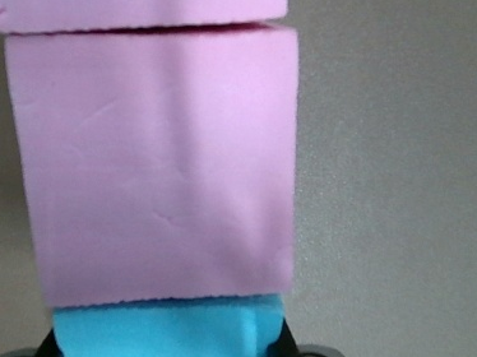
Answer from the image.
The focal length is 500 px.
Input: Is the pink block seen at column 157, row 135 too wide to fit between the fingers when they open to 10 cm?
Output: No.
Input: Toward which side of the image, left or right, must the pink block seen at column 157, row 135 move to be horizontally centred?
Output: Right.
